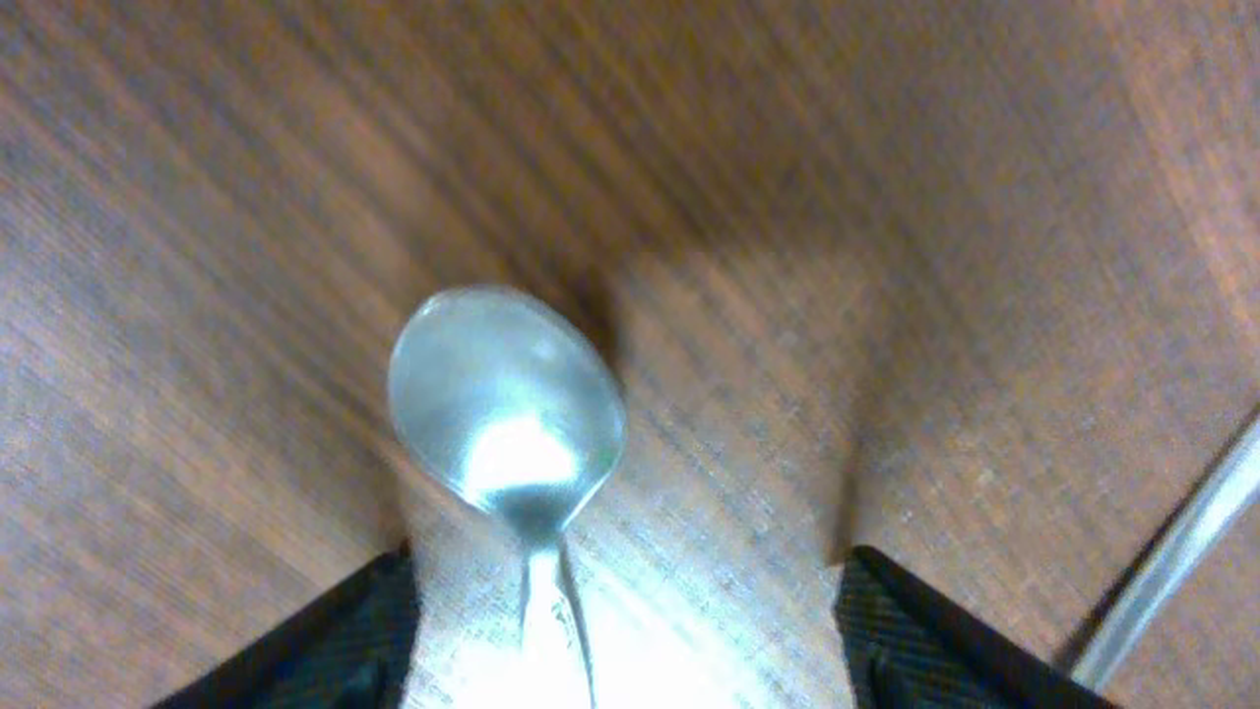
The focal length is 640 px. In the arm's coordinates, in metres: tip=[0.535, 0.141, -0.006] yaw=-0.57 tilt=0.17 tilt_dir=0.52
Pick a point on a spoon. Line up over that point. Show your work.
Spoon: at (504, 396)
Spot straight below the gripper: (624, 568)
Error right in the image ≈ -0.016 m
Error up in the image ≈ 0.030 m
Image right, in the arm's axes = (cos(yaw), sin(yaw)) = (cos(-0.57), sin(-0.57)) = (0.842, -0.540)
Image up, in the arm's axes = (-sin(yaw), cos(yaw)) = (0.540, 0.842)
Move = error right × image right + error up × image up = -0.016 × (0.842, -0.540) + 0.030 × (0.540, 0.842) = (0.003, 0.034) m
Goal = tip + move = (0.535, 0.141) + (0.003, 0.034) = (0.538, 0.175) m
Length of the move = √(0.003² + 0.034²) = 0.034 m
Lined up already (within 0.02 m)? 0.034 ≥ 0.02, so no
